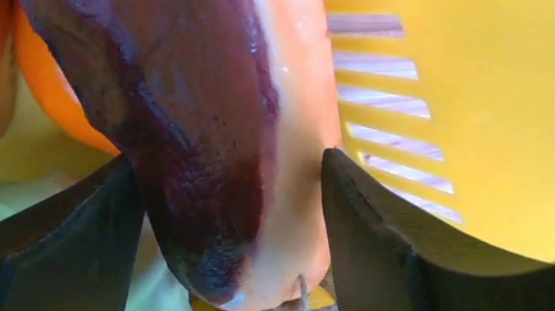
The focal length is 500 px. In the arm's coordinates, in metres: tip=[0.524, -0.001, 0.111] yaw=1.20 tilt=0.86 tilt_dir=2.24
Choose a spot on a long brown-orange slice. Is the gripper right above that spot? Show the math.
Long brown-orange slice: pixel (182, 9)
Where the gripper would land: (233, 160)
Gap right in the picture ≈ -0.030 m
Gap up in the picture ≈ 0.043 m
Picture right, in the arm's axes = (cos(yaw), sin(yaw)) = (cos(1.20), sin(1.20)) = (0.362, 0.932)
Picture up, in the arm's axes = (-sin(yaw), cos(yaw)) = (-0.932, 0.362)
Move = gap right * picture right + gap up * picture up = -0.030 * (0.362, 0.932) + 0.043 * (-0.932, 0.362) = (-0.051, -0.012) m
Goal = tip + move = (0.524, -0.001) + (-0.051, -0.012) = (0.473, -0.013) m
Distance to move = sqrt((-0.051)^2 + (-0.012)^2) = 0.052 m
Lined up (within 0.02 m)? 0.052 >= 0.02, so no
